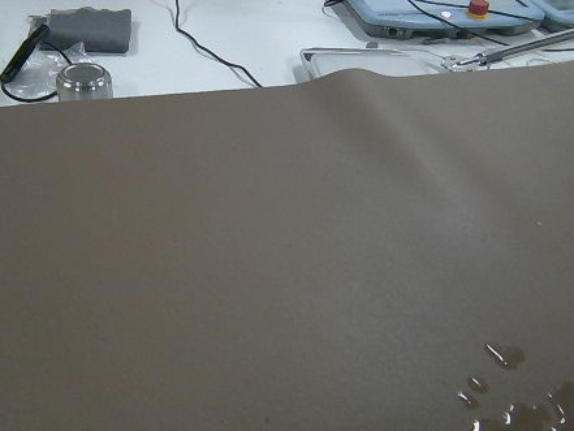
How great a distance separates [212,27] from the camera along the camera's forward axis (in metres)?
0.86

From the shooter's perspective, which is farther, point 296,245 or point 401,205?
point 401,205

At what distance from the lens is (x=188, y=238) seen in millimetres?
368

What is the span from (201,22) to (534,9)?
0.52 metres

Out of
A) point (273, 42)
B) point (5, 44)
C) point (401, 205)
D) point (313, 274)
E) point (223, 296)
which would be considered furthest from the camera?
point (273, 42)

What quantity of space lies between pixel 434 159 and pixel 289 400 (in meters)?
0.24

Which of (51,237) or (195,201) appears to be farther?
(195,201)

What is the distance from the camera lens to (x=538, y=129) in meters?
0.52

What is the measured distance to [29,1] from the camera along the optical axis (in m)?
0.86

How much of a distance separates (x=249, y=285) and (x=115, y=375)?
0.296 feet

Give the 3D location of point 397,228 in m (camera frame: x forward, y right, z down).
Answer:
(0.399, 0.072, 0.008)

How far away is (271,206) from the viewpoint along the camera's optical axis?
1.314ft

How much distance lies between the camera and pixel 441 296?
14.05 inches

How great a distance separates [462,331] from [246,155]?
0.19 metres

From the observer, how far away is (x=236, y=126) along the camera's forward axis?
0.47m

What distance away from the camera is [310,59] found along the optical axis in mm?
736

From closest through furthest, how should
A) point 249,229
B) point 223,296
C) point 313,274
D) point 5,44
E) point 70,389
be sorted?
point 70,389 < point 223,296 < point 313,274 < point 249,229 < point 5,44

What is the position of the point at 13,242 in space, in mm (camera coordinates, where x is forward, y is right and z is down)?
(347, -160, 16)

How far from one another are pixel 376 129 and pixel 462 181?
0.08 metres

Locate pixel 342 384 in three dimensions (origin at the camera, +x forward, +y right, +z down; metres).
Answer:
(0.302, 0.027, 0.083)

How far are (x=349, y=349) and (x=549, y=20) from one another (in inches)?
32.70

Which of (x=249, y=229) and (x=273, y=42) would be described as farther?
(x=273, y=42)

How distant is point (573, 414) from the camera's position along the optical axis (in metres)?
0.31
